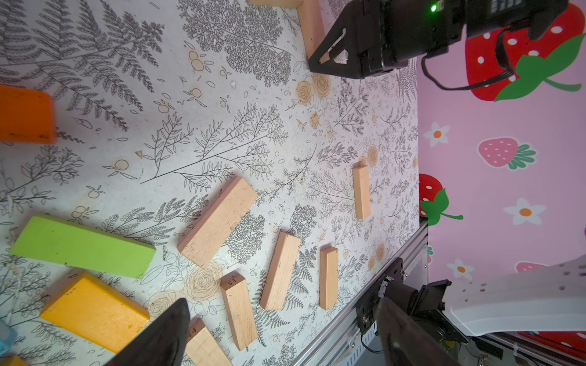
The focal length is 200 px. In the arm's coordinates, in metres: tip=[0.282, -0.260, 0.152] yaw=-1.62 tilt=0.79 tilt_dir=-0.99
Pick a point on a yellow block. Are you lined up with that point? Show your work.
Yellow block: at (90, 309)
Where the gripper would land if lowered straight down: (200, 243)
Offset right in the image ≈ -0.077 m
Offset up in the image ≈ -0.032 m
Image right, in the arm's axes = (cos(yaw), sin(yaw)) = (cos(-1.62), sin(-1.62)) = (-0.049, -0.999)
Image up, in the arm's axes = (-sin(yaw), cos(yaw)) = (0.999, -0.049)
Move = offset right × image right + offset up × image up = -0.077 × (-0.049, -0.999) + (-0.032) × (0.999, -0.049) = (-0.028, 0.078) m
Goal = tip + move = (0.282, -0.260) + (-0.028, 0.078) = (0.254, -0.182) m
Distance to move = √((-0.028)² + 0.078²) = 0.083 m
Lined up (within 0.02 m)? 0.083 ≥ 0.02, so no
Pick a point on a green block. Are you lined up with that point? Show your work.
Green block: at (56, 240)
Where the gripper would land if lowered straight down: (200, 243)
Offset right in the image ≈ -0.092 m
Offset up in the image ≈ 0.017 m
Image right, in the arm's axes = (cos(yaw), sin(yaw)) = (cos(-1.62), sin(-1.62)) = (-0.049, -0.999)
Image up, in the arm's axes = (-sin(yaw), cos(yaw)) = (0.999, -0.049)
Move = offset right × image right + offset up × image up = -0.092 × (-0.049, -0.999) + 0.017 × (0.999, -0.049) = (0.021, 0.091) m
Goal = tip + move = (0.282, -0.260) + (0.021, 0.091) = (0.303, -0.169) m
Distance to move = √(0.021² + 0.091²) = 0.093 m
Lined up (within 0.02 m)? 0.093 ≥ 0.02, so no
